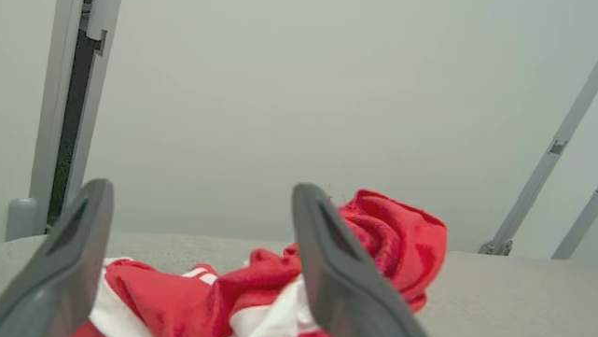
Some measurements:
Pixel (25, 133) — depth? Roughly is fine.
0.56 m

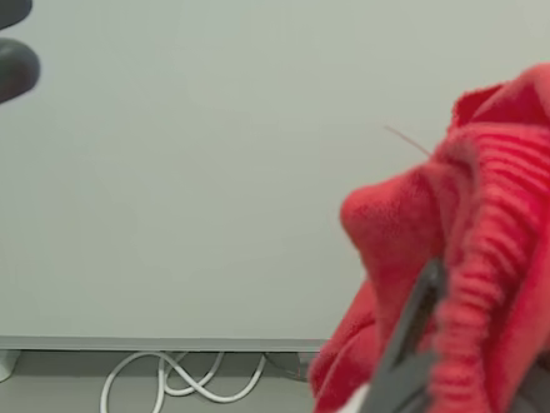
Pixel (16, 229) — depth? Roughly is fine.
0.82 m

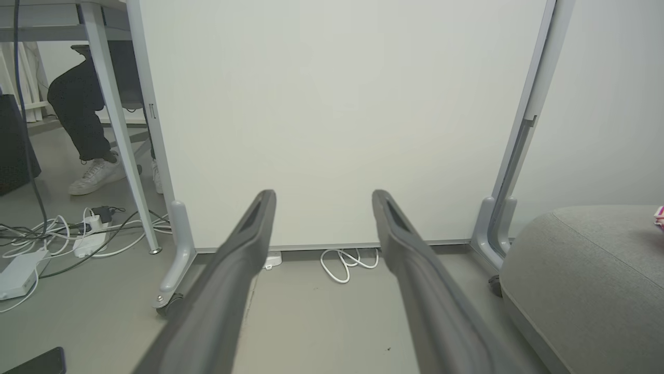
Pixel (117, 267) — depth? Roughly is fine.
0.80 m

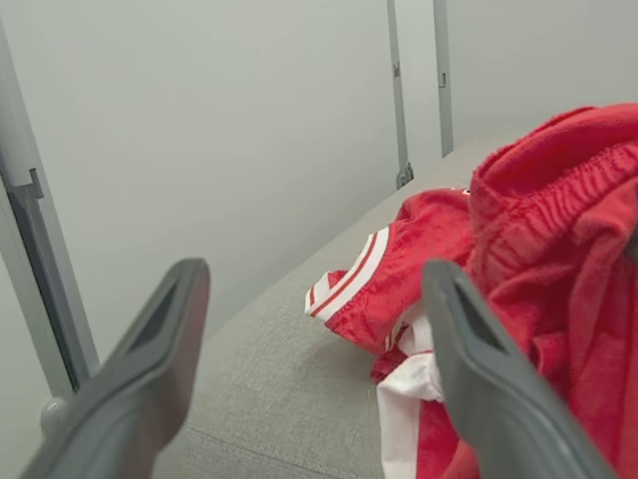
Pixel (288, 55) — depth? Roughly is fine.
1.01 m

